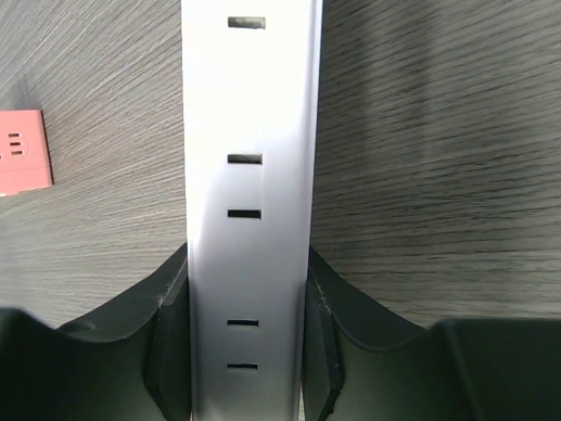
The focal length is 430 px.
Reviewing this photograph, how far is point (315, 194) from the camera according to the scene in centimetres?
16.6

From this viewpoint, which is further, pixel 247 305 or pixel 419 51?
pixel 419 51

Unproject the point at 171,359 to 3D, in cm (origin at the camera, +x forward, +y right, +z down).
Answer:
(9.1, -2.3, 3.2)

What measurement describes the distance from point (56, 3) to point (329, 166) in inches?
8.93

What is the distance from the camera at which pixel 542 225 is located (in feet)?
0.395

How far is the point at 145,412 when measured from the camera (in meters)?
0.072

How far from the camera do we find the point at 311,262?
0.404ft

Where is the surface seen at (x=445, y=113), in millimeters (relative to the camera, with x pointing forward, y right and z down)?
(130, 50, -29)

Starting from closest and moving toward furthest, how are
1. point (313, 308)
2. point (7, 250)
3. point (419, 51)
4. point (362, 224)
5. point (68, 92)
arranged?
1. point (313, 308)
2. point (419, 51)
3. point (362, 224)
4. point (68, 92)
5. point (7, 250)

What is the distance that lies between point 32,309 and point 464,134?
42.9 centimetres

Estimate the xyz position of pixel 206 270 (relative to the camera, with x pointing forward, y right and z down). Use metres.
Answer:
(0.103, -0.018, 0.015)

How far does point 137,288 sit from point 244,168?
37 mm

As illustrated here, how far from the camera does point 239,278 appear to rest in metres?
0.104

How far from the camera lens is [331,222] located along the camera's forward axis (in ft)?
0.539

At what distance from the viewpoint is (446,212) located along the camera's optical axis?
0.446 feet

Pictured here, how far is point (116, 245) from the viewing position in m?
0.274

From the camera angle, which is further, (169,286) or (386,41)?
(386,41)

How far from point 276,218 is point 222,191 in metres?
0.014

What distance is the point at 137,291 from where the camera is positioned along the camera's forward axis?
9.6 centimetres

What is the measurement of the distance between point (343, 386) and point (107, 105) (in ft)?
0.752

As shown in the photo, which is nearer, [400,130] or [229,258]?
[229,258]

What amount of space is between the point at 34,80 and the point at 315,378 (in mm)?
315

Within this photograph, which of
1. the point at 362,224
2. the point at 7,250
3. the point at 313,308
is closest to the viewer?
the point at 313,308
